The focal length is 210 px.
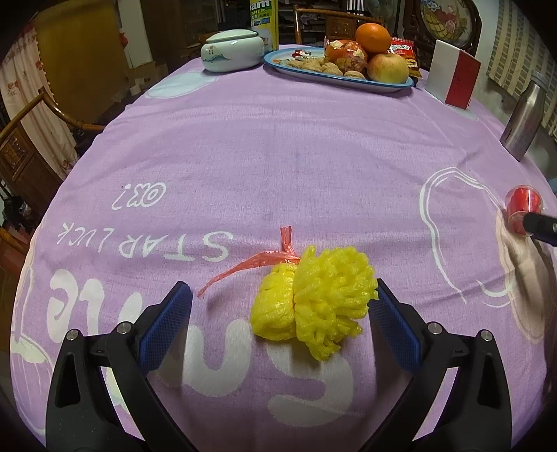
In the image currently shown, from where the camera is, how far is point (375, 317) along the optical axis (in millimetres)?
95

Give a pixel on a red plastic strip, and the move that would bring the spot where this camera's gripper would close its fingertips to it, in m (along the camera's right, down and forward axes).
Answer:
[257, 261], offset (-0.012, -0.013, -0.012)

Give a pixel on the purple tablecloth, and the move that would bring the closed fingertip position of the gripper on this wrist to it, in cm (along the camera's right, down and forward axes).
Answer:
(279, 156), offset (0.1, -8.9, 4.2)

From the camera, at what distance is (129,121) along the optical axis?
0.245 m

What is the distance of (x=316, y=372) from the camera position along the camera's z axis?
8.5 cm

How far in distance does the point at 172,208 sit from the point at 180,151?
0.073 m

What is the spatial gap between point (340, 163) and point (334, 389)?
160 millimetres

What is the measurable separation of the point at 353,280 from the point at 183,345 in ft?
0.299

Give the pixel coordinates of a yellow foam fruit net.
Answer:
(315, 301)

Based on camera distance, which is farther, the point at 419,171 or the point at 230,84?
the point at 230,84

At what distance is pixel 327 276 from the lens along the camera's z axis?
7.8cm

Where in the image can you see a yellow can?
(264, 20)

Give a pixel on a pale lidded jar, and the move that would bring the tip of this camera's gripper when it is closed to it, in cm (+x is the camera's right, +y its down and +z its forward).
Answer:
(231, 50), offset (-8.9, -36.1, 17.0)

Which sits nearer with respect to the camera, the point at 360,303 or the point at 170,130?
the point at 360,303

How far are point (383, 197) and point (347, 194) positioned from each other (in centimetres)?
2.9

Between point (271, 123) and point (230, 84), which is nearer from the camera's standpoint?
point (271, 123)

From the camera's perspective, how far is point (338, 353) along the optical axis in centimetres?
9.0

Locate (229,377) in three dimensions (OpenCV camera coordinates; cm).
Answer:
(-2.4, 7.6, 8.4)

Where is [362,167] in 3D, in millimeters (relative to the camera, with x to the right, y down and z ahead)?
(69, -46, 165)

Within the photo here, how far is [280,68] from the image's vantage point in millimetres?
292

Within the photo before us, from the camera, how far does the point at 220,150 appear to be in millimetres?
181

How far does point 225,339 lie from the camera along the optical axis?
0.313 ft
